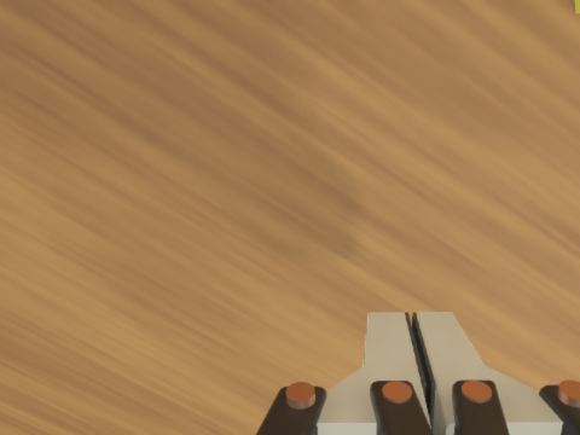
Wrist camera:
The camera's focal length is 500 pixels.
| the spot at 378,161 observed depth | 11.0 cm |
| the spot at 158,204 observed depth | 11.9 cm |
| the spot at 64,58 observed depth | 10.8 cm |
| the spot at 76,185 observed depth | 11.9 cm |
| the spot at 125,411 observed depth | 14.5 cm |
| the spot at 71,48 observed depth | 10.7 cm |
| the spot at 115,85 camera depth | 10.9 cm |
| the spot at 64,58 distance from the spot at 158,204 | 3.6 cm |
